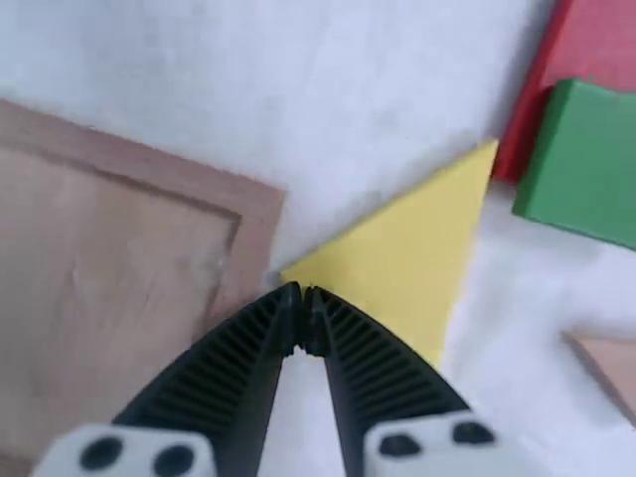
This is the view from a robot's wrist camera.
Input: What distance is point (x=615, y=103) from the camera at?
Output: 0.130 m.
Input: Depth to the yellow triangle near (x=397, y=268), please.
Output: 0.145 m.
Input: Which is further off, point (x=25, y=370) or the green square near (x=586, y=170)?
Output: Point (x=25, y=370).
Input: Give me the range from the camera to point (x=74, y=283).
Output: 0.147 m.
